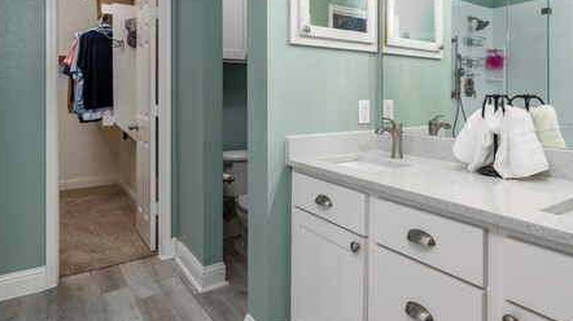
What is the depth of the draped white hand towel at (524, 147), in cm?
140.3
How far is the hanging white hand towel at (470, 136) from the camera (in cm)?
154.9
